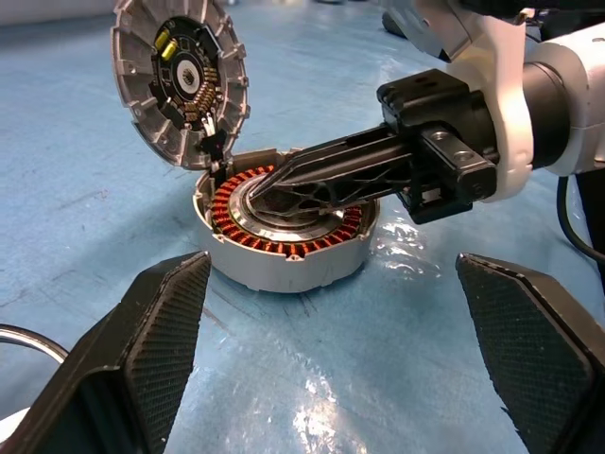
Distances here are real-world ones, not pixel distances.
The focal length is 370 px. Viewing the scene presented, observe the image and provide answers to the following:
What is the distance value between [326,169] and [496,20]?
83 mm

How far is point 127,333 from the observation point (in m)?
0.065

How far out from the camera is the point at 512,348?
0.079 meters

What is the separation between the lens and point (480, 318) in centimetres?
9.4

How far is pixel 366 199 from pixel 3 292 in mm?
169

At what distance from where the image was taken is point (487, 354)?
91mm

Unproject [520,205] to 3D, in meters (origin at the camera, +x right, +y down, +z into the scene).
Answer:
(0.156, -0.018, 0.263)

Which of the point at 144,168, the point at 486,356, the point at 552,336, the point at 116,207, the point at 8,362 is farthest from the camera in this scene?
the point at 144,168

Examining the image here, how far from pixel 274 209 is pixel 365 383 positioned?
86mm

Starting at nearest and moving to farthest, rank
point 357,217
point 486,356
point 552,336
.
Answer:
point 552,336 → point 486,356 → point 357,217

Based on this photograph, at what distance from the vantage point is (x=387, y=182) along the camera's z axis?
0.159 metres

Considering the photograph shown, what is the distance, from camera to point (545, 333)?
2.66 inches

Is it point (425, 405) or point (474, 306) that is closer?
point (474, 306)

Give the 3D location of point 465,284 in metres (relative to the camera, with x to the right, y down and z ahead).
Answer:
(0.046, 0.015, 0.104)

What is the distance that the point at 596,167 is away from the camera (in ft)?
0.539

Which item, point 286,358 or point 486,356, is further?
point 286,358

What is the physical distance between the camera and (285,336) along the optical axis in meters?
0.161

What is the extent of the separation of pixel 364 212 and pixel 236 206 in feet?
0.214

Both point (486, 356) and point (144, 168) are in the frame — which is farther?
point (144, 168)

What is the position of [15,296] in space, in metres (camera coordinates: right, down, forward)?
(-0.129, 0.030, 0.164)

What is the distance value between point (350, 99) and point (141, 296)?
0.386 metres

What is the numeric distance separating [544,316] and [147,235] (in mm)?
189

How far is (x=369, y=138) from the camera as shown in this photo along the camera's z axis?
0.171m
